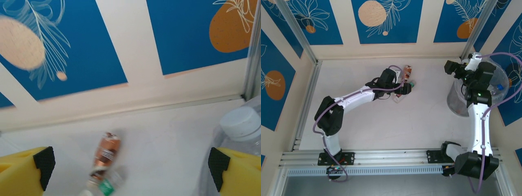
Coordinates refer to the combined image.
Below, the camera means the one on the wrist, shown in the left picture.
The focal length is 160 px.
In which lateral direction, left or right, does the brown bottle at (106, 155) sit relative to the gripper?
Left.
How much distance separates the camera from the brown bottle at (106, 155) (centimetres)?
Approx. 46.9 cm.
